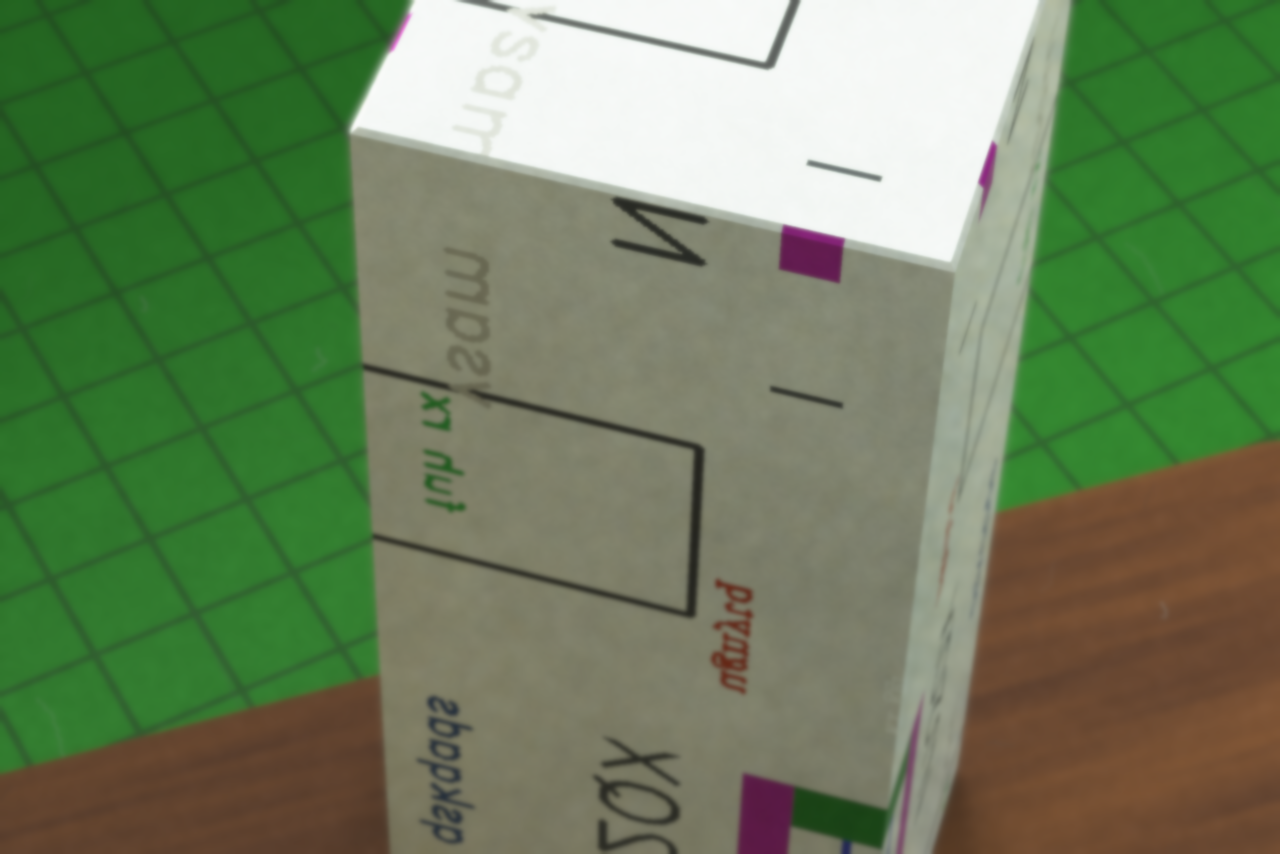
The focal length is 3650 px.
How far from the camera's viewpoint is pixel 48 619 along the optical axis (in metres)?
0.651

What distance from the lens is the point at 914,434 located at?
45.1cm

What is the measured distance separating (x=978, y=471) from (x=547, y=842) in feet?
0.280

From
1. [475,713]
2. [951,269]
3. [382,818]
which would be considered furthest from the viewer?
[382,818]

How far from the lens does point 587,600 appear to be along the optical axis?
19.54 inches

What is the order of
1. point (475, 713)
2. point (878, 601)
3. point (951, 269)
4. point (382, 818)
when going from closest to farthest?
point (951, 269) < point (878, 601) < point (475, 713) < point (382, 818)

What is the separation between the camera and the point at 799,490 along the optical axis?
1.528 feet

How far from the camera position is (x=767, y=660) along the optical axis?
1.622 ft

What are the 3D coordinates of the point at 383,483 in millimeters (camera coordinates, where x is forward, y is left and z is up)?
(490, 34, -8)

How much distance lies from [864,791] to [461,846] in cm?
7.2

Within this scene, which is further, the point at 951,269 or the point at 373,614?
the point at 373,614

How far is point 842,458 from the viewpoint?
459mm

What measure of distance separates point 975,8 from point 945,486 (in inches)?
2.58

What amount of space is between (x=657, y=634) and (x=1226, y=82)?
293mm

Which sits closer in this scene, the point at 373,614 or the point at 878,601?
the point at 878,601

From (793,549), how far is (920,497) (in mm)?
23

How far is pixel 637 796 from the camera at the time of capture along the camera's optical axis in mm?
528

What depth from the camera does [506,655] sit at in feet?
1.678

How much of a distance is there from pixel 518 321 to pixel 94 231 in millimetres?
273

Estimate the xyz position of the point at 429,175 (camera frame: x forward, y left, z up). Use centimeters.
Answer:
(44.2, 2.6, 3.0)

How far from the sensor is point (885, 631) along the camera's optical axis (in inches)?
18.99

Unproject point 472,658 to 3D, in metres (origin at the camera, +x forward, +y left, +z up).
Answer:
(0.514, 0.024, -0.033)

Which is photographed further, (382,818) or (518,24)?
(382,818)
